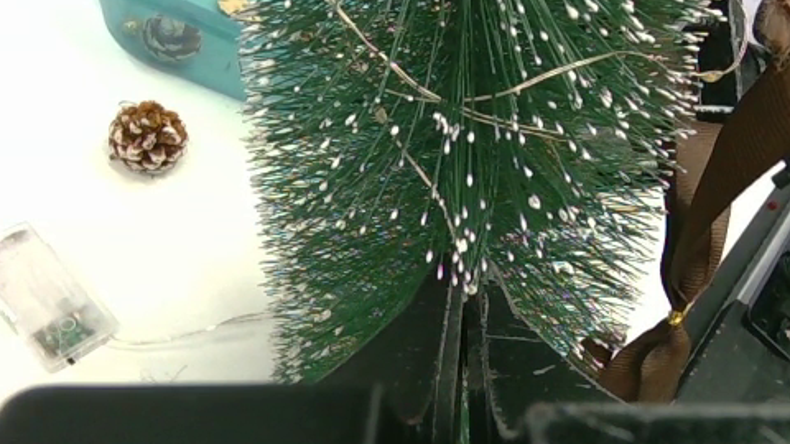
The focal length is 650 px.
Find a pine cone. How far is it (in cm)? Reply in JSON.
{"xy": [145, 135], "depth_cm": 37.6}
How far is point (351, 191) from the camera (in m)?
0.13
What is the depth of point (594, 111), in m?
0.12
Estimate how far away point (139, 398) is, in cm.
3.4
